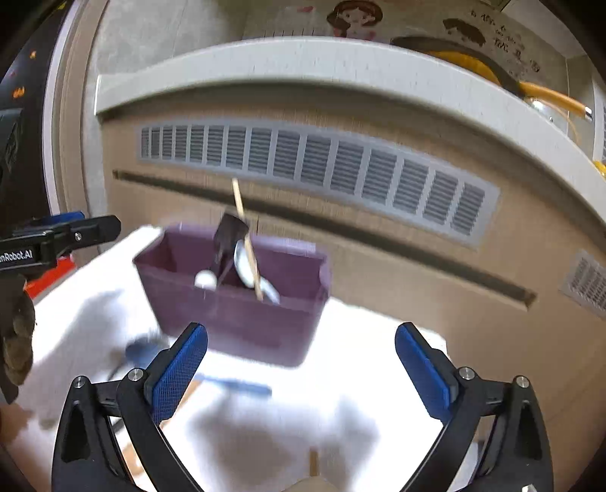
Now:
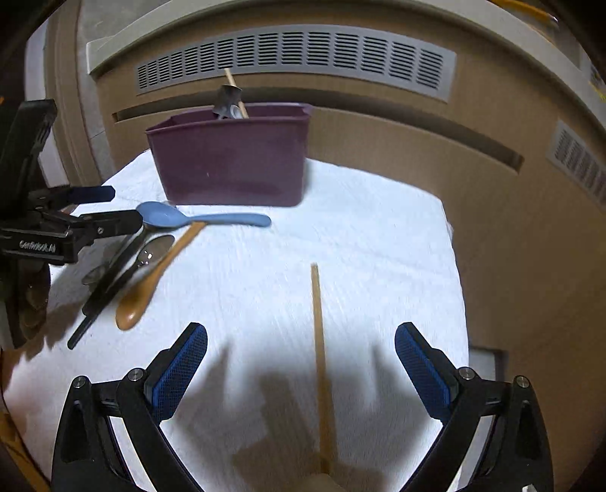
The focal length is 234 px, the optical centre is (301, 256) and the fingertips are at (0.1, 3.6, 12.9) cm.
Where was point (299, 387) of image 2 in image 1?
out of view
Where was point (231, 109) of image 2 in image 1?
[235, 248]
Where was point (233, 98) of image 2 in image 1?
[240, 232]
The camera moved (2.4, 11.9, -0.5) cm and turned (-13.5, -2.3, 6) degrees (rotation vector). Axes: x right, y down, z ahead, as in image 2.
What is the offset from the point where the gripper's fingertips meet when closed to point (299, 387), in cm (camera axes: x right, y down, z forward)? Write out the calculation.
In image 1: out of view, so can't triangulate
Depth ≈ 13.2 cm
Right of the camera ≈ -0.1 cm
Down from the camera ≈ 8.3 cm
From the fingertips = (right, down, depth) - fingertips = (-0.1, 8.3, 13.2) - (0.1, 3.6, 12.9) = (-0.2, 4.7, 0.3) cm
Would closing now pinch that exact spot? no
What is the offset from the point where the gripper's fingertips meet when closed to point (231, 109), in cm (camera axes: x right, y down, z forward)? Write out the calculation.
In image 1: (235, 248)
Lens distortion: too large to triangulate
Depth ≈ 22.6 cm
Right of the camera ≈ -8.3 cm
Down from the camera ≈ -17.4 cm
From the fingertips = (right, down, depth) - fingertips = (-8.3, -17.4, 22.6) - (0.1, 3.6, 12.9) = (-8.4, -21.0, 9.7) cm
Would closing now pinch that exact spot? no
